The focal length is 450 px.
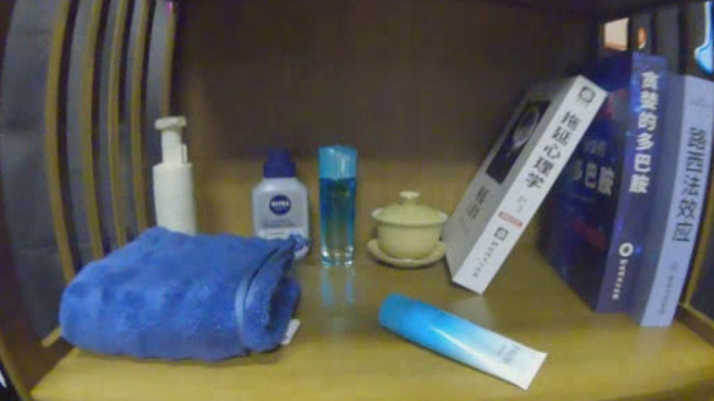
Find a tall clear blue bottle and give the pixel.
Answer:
[335,201]

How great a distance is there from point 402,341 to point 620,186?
0.756ft

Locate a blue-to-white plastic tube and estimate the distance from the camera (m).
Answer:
[460, 340], 0.282 m

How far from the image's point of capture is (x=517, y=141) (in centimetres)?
44.0

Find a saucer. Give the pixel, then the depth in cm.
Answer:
(408, 263), 46.1 cm

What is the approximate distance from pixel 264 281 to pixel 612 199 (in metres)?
0.291

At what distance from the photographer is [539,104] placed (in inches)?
17.32

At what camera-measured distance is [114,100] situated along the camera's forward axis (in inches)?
14.65

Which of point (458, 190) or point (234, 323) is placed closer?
point (234, 323)

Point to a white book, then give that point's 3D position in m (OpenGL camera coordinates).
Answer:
(521, 179), at (0.144, 0.024, -0.378)

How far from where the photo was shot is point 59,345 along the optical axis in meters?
0.270

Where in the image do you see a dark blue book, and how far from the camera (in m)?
(613, 186), 0.340 m

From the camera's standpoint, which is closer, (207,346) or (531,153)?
(207,346)

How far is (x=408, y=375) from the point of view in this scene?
26.6 cm

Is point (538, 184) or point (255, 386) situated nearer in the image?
point (255, 386)

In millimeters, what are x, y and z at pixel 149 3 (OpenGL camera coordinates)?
(-232, 253, -405)

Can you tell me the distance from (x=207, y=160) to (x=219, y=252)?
0.233 metres

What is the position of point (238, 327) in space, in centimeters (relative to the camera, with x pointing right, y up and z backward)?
(-7.8, -8.9, -26.9)

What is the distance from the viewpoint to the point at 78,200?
1.067 feet

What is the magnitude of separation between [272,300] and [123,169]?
0.231m

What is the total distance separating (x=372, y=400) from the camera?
0.241 m

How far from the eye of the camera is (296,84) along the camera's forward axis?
52.1 cm

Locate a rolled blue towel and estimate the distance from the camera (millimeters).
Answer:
(178, 296), 278 millimeters
